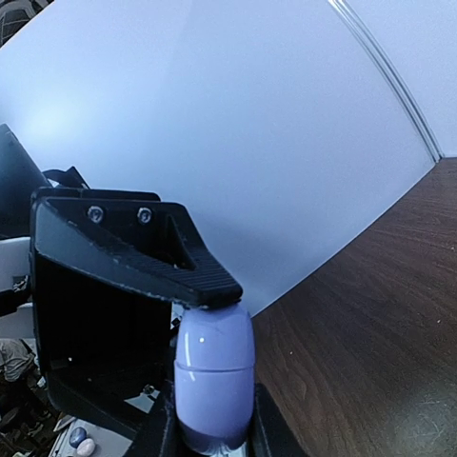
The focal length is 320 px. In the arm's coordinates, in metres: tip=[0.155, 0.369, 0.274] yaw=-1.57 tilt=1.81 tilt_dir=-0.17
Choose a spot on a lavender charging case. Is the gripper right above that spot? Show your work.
Lavender charging case: at (215, 345)
Going straight down, the gripper lands at: (213, 399)
Gap right in the image ≈ 0.018 m
Gap up in the image ≈ -0.018 m, after correcting for the viewing angle (in raw pixels, the point is above the landing spot)
Image right, in the arm's axes = (cos(yaw), sin(yaw)) = (cos(-1.57), sin(-1.57)) = (0.001, -1.000)
Image up, in the arm's axes = (-sin(yaw), cos(yaw)) = (1.000, 0.001)
Move = gap right · image right + gap up · image up = 0.018 · (0.001, -1.000) + (-0.018) · (1.000, 0.001) = (-0.018, -0.018) m
Goal = tip + move = (0.155, 0.369) + (-0.018, -0.018) = (0.137, 0.351) m
Length of the move = √((-0.018)² + (-0.018)²) = 0.025 m
Lined up (within 0.02 m)? 0.025 ≥ 0.02, so no
